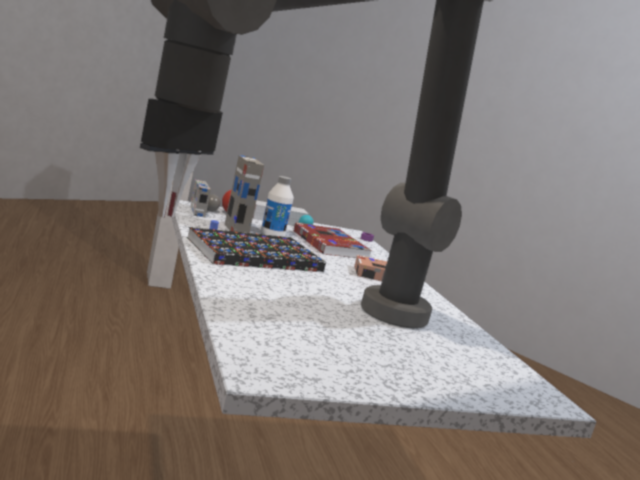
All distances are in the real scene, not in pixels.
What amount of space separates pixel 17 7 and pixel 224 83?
13.448 feet

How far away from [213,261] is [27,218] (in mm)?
3365

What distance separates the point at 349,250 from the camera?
1.553m

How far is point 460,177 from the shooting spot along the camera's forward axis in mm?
4073

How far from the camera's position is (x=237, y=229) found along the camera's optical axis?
1502 mm

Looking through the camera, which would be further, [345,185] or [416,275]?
[345,185]

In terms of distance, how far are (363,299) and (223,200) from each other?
61.9cm

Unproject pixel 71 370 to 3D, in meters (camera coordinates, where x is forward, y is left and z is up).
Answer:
(2.462, 0.931, -0.489)

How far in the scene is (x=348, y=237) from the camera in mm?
1659

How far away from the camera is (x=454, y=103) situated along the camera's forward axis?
3.504 ft

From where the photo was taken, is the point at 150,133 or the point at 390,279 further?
the point at 390,279

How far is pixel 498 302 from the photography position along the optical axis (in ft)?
12.931

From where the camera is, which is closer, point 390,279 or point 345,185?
point 390,279

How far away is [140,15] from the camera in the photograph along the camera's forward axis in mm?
4824

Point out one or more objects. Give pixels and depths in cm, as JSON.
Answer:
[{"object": "box", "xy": [369, 267], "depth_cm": 140.7}]

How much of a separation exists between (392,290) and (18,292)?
241.2cm

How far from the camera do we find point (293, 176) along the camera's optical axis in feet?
16.174

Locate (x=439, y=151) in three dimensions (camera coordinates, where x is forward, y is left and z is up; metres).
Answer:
(1.093, -0.199, 0.147)
